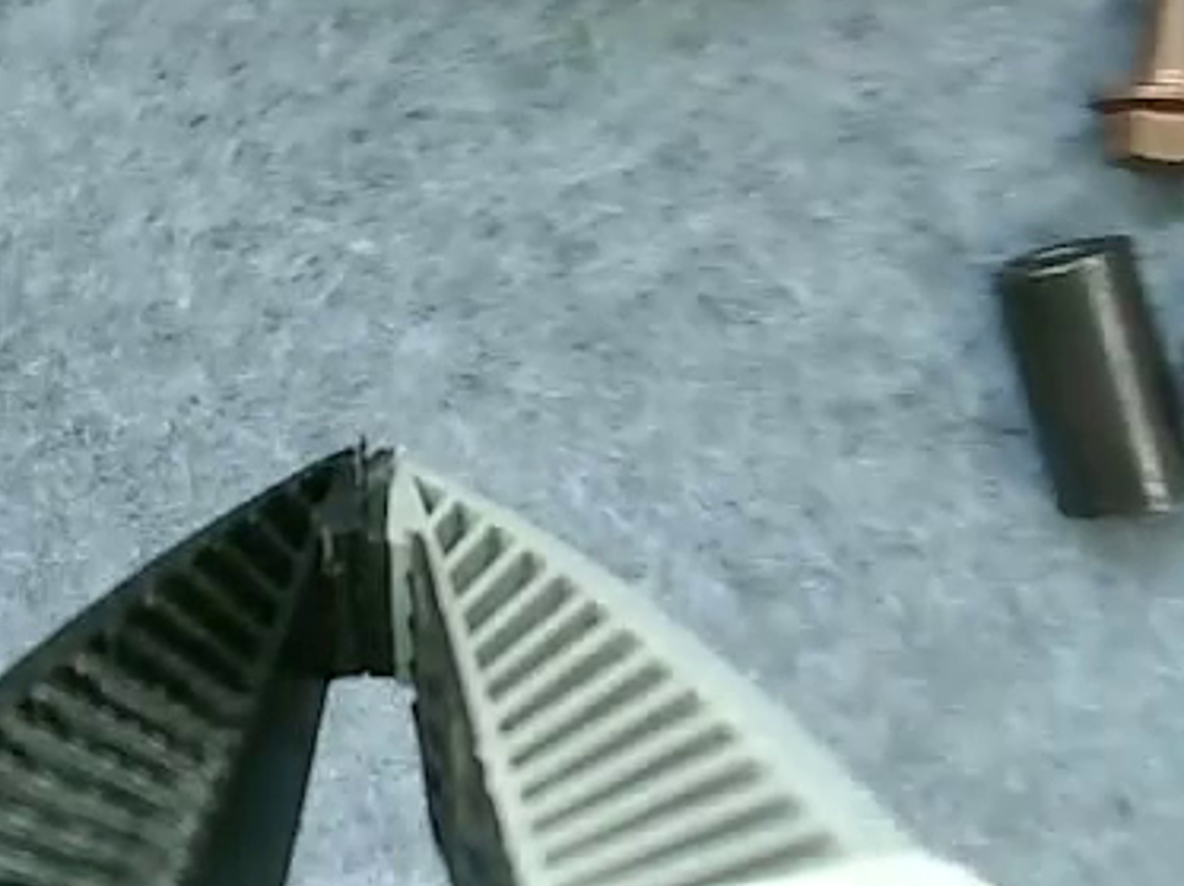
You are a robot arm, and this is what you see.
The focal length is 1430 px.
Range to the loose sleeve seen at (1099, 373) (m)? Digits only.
0.179

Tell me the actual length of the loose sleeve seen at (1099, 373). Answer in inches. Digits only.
1.4

